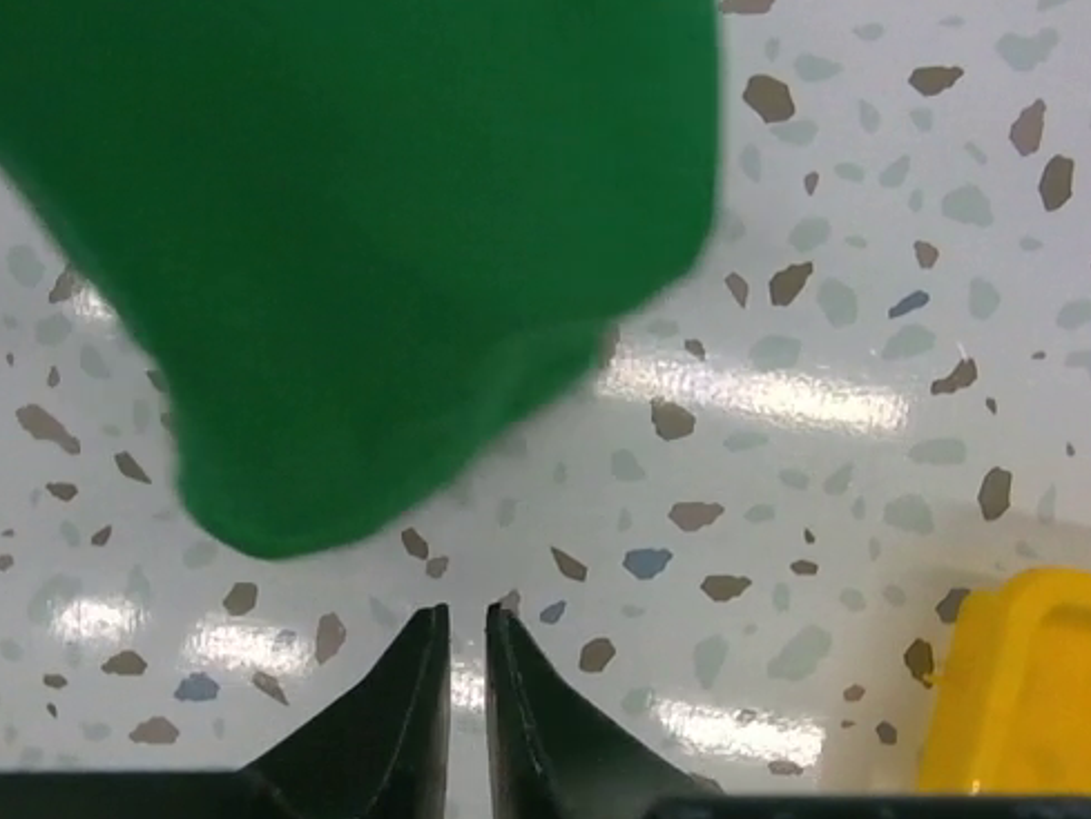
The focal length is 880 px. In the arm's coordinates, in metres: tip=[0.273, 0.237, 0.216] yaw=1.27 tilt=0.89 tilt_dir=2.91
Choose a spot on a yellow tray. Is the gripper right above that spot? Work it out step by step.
Yellow tray: at (1051, 706)
Going straight down, the gripper lands at: (512, 572)
Offset right in the picture ≈ 0.207 m
Offset up in the picture ≈ -0.050 m
Picture right, in the arm's axes = (cos(yaw), sin(yaw)) = (cos(1.27), sin(1.27)) = (0.296, 0.955)
Picture up, in the arm's axes = (-sin(yaw), cos(yaw)) = (-0.955, 0.296)
Move = offset right × picture right + offset up × picture up = 0.207 × (0.296, 0.955) + (-0.050) × (-0.955, 0.296) = (0.109, 0.183) m
Goal = tip + move = (0.273, 0.237) + (0.109, 0.183) = (0.382, 0.420) m
Distance to move = √(0.109² + 0.183²) = 0.213 m
Lined up (within 0.02 m)? 0.213 ≥ 0.02, so no
